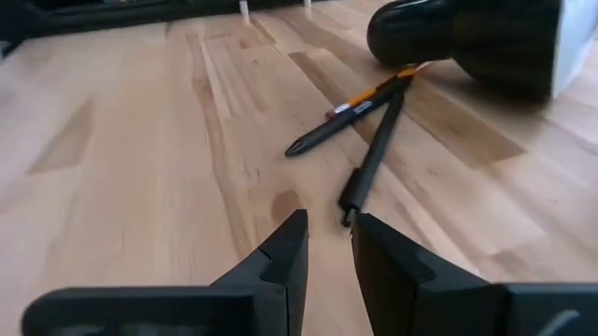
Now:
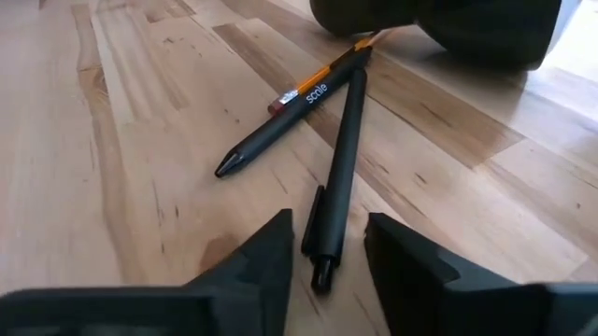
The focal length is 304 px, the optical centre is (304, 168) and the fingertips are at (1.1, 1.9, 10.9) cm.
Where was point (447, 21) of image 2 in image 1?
[474, 59]
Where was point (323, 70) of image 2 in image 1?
[370, 91]
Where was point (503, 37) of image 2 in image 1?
[519, 74]
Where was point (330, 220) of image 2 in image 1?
[358, 186]
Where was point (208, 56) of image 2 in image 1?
[284, 76]
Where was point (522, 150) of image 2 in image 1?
[521, 161]
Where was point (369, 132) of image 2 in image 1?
[399, 137]
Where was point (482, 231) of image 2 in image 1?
[471, 208]
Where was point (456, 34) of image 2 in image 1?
[482, 69]
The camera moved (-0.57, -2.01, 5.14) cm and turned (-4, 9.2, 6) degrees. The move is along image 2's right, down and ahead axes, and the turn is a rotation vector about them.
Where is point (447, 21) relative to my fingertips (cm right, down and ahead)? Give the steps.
In image 1: (474, 59)
Lens distortion: small
With the camera's turn undone = (474, 59) rotated by (4, -9.2, -6) degrees = (406, 29)
Shift in x = 406 - 447 = -41 px
Pixels from centre = 406 - 304 = 102 px
Depth = (focal length * move right - pixels from centre * move ahead) / shift = (304 * (-0.57) - 102 * 5.14) / (-41) = (-173.28 - 524.28) / (-41) = -697.56 / (-41) = 17.0 cm
Right of the camera = (x - centre x) * depth / focal length = (447 - 304) * 17.0 / 304 = 8.0 cm
Down from the camera = (y - centre y) * depth / focal length = (21 - 168) * 17.0 / 304 = -8.2 cm
Offset = (right, down, depth) - fingertips = (8.0, -8.2, 17.0) - (1.1, 1.9, 10.9) = (6.9, -10.1, 6.1) cm
Between the fingers? no
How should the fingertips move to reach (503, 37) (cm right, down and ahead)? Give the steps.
In image 1: (519, 74)
Lens distortion: small
With the camera's turn undone = (519, 74) rotated by (4, -9.2, -6) degrees = (446, 42)
Shift in x = 446 - 503 = -57 px
Pixels from centre = 446 - 304 = 142 px
Depth = (focal length * move right - pixels from centre * move ahead) / shift = (304 * (-0.57) - 142 * 5.14) / (-57) = (-173.28 - 729.88) / (-57) = -903.16 / (-57) = 15.8 cm
Right of the camera = (x - centre x) * depth / focal length = (503 - 304) * 15.8 / 304 = 10.3 cm
Down from the camera = (y - centre y) * depth / focal length = (37 - 168) * 15.8 / 304 = -6.8 cm
Offset = (right, down, depth) - fingertips = (10.3, -6.8, 15.8) - (1.1, 1.9, 10.9) = (9.2, -8.7, 4.9) cm
Between the fingers? no
